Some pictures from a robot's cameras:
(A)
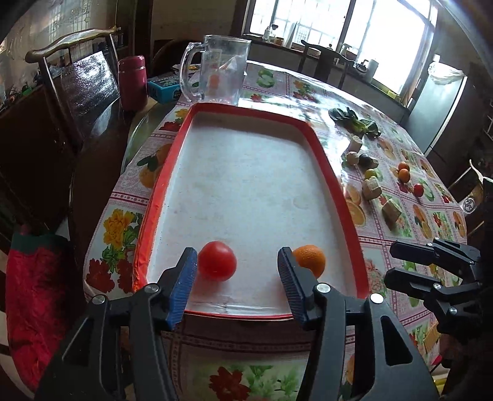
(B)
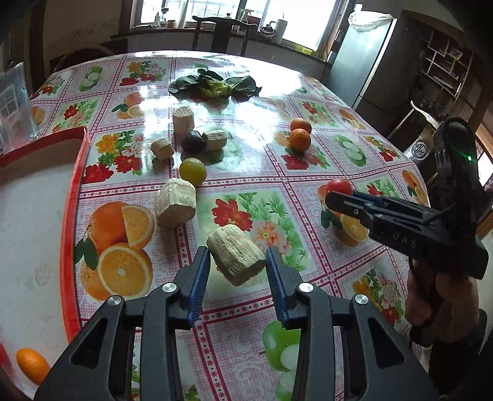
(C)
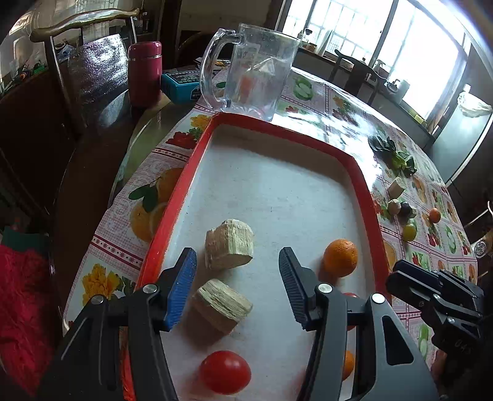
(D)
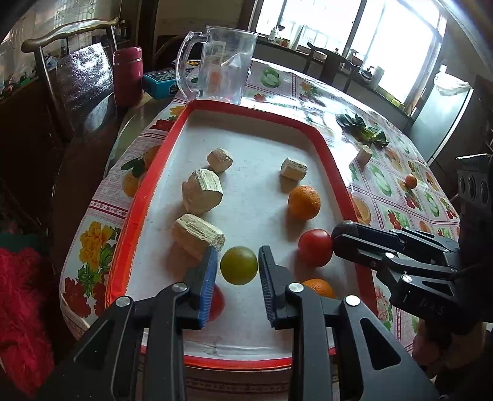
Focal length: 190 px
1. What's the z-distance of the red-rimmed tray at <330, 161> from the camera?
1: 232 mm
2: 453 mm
1
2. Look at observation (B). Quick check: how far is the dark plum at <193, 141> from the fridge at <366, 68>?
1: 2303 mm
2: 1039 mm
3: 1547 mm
3
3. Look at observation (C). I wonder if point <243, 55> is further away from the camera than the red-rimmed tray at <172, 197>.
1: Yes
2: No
1
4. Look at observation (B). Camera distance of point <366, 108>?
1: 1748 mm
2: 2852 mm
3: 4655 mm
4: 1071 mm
4
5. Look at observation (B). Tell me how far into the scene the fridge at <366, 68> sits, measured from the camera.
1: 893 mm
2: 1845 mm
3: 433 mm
1
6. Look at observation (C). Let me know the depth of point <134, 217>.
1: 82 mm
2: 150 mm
2
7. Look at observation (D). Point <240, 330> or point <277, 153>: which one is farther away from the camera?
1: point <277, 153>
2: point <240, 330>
1
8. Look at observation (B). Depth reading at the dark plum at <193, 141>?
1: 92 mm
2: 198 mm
2
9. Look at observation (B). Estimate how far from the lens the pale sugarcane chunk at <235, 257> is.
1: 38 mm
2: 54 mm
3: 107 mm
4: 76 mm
3
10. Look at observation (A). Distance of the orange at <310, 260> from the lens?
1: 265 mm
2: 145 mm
2
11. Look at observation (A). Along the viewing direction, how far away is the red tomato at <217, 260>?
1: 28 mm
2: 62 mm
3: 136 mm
3
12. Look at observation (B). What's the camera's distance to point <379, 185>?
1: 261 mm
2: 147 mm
1
